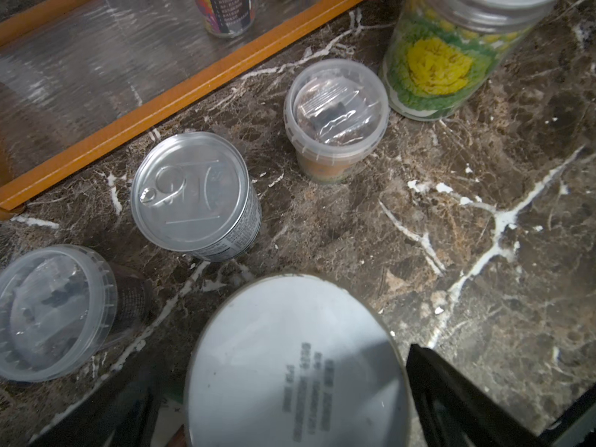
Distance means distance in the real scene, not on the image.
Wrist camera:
[INFO] dist pixel 386,146 to pixel 393,386: 18.4 cm
[INFO] distance camera to pixel 578,56: 24.8 cm
[INFO] distance camera to pixel 415,197: 21.7 cm
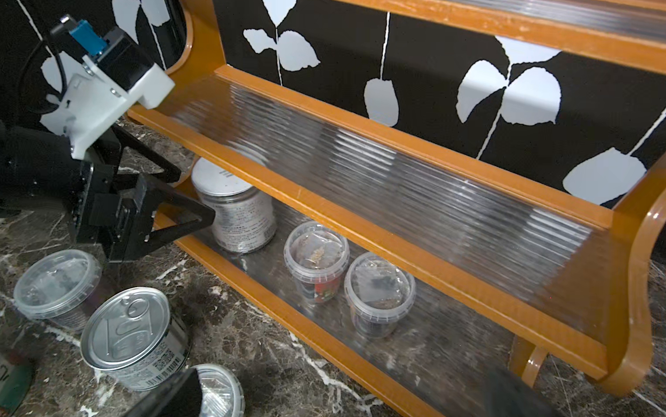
[INFO] dist pixel 330,75 to pixel 472,112: 27.6 cm
[INFO] distance camera to pixel 472,112: 47.3 cm
[INFO] distance camera to pixel 168,57: 74.5 cm
